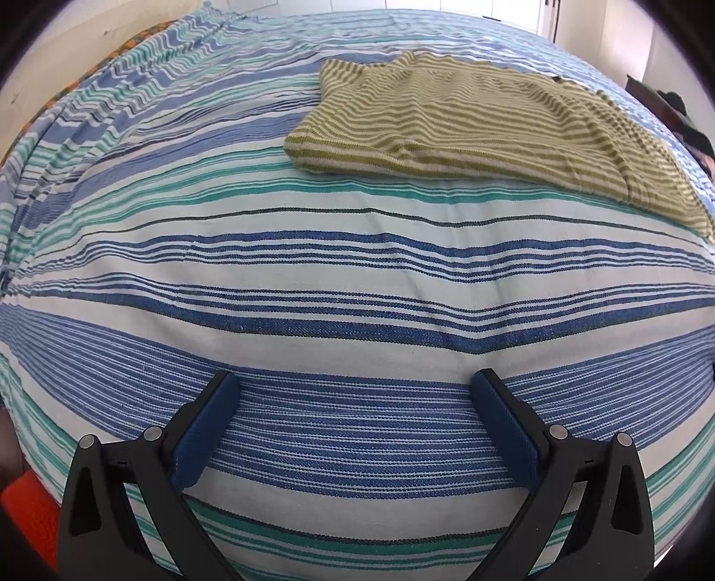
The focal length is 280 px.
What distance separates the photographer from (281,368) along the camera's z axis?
0.093 metres

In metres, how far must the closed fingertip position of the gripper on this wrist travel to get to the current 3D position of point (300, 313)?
0.047

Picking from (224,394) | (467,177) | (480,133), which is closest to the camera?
(224,394)

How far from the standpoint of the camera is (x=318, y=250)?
11.1 cm

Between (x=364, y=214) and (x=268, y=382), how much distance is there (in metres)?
0.080

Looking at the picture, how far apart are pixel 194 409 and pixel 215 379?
15 mm

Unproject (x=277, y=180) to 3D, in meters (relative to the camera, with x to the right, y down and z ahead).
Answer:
(-0.042, -0.063, 0.137)

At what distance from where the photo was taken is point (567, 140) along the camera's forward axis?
0.138m

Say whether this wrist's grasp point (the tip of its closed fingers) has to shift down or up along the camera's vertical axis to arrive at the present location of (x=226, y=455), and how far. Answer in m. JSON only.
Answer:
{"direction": "down", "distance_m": 0.022}

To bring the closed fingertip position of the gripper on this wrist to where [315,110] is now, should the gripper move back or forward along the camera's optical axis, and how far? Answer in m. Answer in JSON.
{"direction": "forward", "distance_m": 0.029}

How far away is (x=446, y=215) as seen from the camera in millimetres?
117

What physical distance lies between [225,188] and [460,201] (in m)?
0.130

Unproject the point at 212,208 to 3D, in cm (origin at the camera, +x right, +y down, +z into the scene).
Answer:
(-7.9, -4.8, 13.2)

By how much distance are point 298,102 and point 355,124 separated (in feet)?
0.296

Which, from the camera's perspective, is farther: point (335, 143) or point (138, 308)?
point (335, 143)

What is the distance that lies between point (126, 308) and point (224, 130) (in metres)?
0.175

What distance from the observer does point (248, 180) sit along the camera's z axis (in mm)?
141

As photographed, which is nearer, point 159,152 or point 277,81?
point 159,152

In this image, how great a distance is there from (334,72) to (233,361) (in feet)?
0.923

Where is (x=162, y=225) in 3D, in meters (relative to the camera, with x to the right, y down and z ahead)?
(-0.114, -0.042, 0.131)

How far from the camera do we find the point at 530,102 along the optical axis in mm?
168

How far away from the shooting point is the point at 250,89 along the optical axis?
0.247 meters

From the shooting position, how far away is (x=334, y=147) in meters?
0.136

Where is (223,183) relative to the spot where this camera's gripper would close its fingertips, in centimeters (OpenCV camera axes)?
(-7.9, -10.2, 1.3)

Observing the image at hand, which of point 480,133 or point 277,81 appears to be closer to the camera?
point 480,133

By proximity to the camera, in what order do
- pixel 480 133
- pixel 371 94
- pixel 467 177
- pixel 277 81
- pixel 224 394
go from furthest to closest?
pixel 277 81
pixel 371 94
pixel 480 133
pixel 467 177
pixel 224 394

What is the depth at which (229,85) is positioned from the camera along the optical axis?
27.2cm
